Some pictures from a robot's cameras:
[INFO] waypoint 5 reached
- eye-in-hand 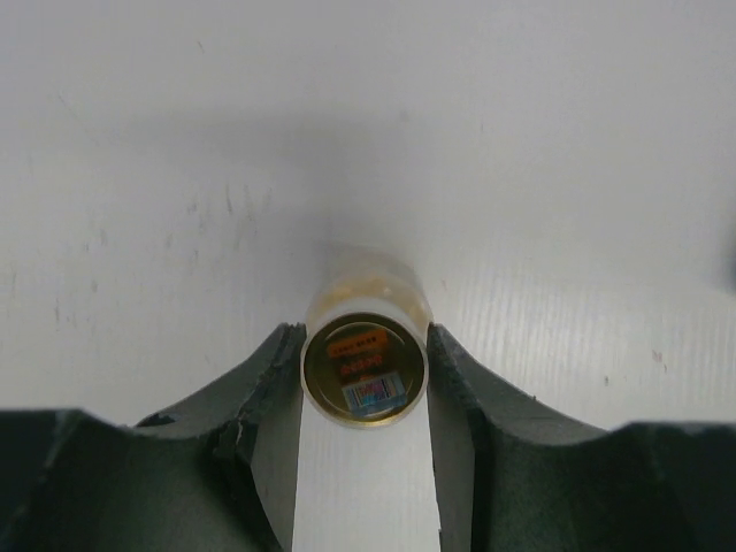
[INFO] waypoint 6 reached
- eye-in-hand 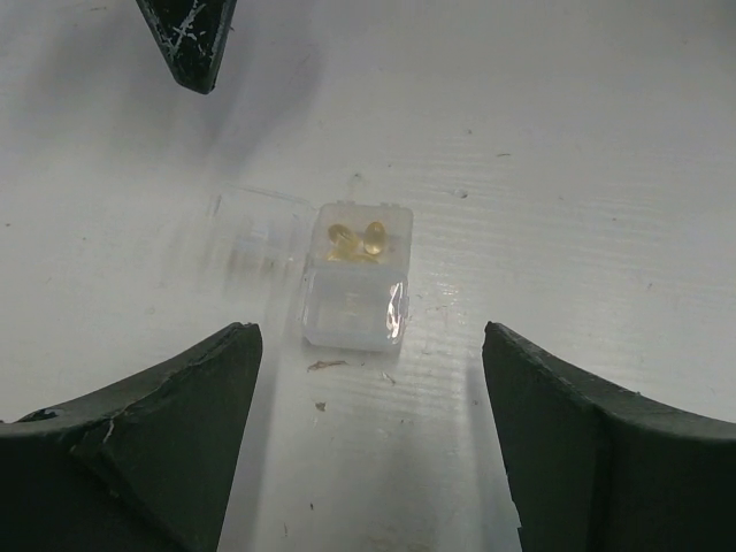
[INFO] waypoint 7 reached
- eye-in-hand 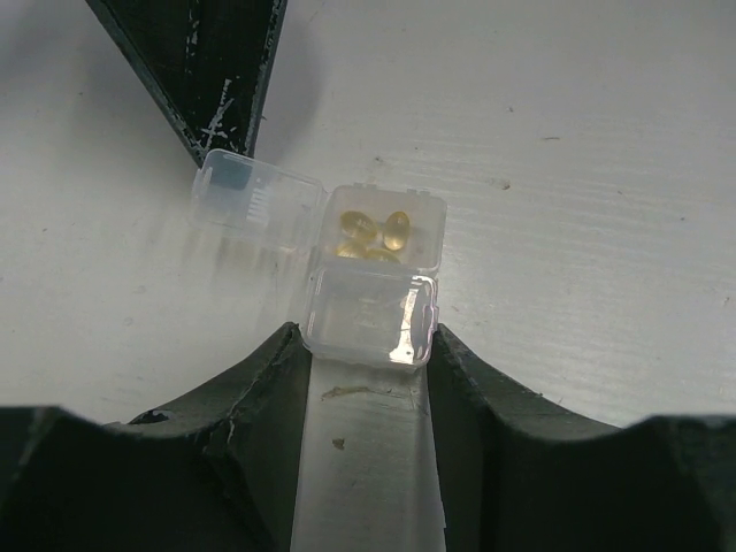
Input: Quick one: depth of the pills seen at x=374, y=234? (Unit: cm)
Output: 16.4 centimetres
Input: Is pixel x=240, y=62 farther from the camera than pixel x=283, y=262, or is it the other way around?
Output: pixel x=283, y=262
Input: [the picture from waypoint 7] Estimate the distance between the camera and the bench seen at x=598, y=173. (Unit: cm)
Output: 17.5 centimetres
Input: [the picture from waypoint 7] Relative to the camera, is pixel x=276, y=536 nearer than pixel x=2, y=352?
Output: yes
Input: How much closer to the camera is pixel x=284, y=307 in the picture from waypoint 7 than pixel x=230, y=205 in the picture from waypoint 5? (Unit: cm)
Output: 7.4 centimetres
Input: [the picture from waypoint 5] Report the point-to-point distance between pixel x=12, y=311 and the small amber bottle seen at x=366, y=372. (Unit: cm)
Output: 22.3 centimetres
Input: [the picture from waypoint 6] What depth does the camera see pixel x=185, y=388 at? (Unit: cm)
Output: 9.3 centimetres
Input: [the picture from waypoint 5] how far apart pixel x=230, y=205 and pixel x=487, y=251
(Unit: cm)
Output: 13.4 centimetres
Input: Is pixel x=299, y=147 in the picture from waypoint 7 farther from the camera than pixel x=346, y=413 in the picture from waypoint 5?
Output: yes
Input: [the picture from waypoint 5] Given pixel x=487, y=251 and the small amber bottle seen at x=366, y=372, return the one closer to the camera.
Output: the small amber bottle seen at x=366, y=372
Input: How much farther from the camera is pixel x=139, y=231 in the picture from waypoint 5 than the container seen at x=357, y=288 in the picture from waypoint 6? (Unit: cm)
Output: 4.5 centimetres
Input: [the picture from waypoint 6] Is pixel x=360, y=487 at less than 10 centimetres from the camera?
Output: no
